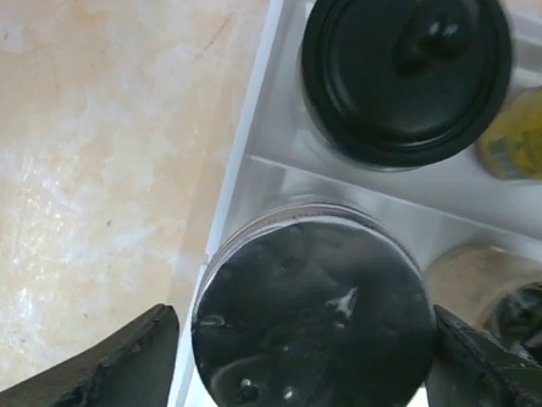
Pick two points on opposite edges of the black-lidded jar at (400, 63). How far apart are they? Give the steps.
Physical size ≈ 6.1 cm
Opposite edges: (300, 63), (510, 63)
Apparent size = 510 − 300 = 210 px
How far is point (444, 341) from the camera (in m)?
0.123
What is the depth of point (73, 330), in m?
0.281
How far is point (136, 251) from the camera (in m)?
0.274
